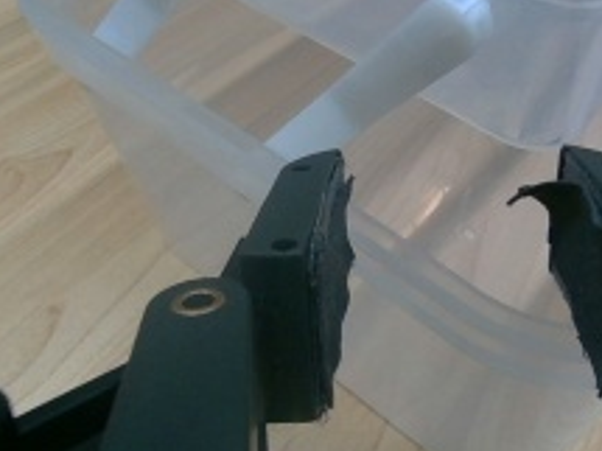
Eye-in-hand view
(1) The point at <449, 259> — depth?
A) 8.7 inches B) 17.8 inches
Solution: A
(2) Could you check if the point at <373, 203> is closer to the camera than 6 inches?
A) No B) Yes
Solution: A
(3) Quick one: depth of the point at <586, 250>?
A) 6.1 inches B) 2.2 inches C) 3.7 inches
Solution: C
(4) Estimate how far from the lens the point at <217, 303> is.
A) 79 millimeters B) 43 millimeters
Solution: A
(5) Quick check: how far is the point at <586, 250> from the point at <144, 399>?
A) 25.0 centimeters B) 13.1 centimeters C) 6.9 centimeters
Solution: C
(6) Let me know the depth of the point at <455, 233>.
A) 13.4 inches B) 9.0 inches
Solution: B
